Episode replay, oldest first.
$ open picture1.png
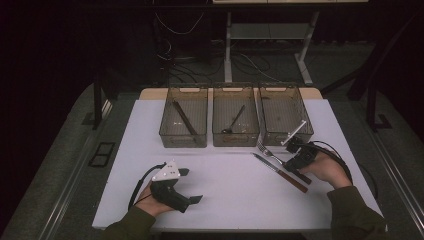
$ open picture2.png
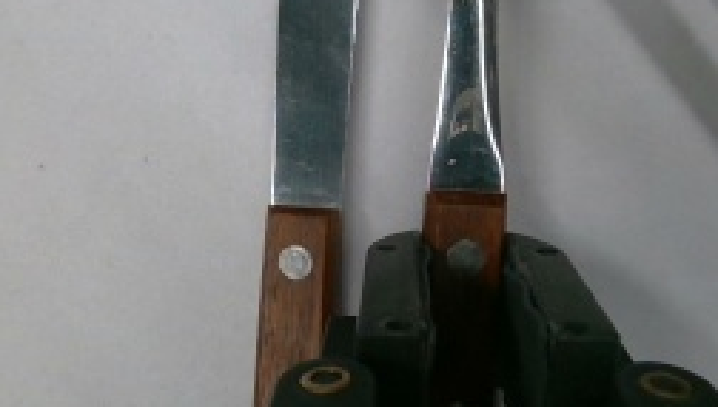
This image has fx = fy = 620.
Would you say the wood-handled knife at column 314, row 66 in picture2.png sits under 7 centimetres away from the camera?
No
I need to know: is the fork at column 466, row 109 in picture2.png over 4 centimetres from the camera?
Yes
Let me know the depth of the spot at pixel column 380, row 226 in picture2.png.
11.4 centimetres
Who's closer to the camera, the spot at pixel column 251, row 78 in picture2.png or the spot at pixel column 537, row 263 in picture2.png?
The spot at pixel column 537, row 263 in picture2.png
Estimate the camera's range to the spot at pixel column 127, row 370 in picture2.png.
11.8 centimetres
